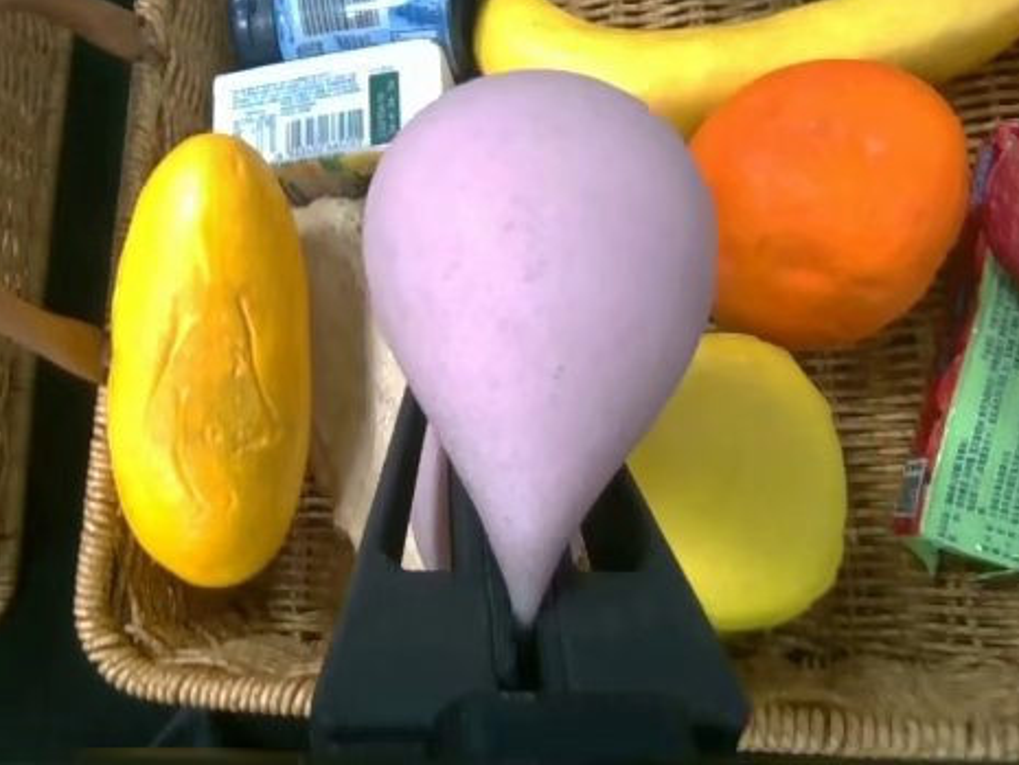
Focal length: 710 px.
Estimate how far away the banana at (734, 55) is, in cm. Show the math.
True span ~ 15.2 cm
Edge pixels: (478, 55), (993, 55)
Apparent span = 993 - 478 = 515 px
Depth = focal length * true span / apparent span = 710 * 15.2 / 515 = 21.0 cm
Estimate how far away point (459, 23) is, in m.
0.230
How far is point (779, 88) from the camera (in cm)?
17.5
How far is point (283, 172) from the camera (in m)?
0.232
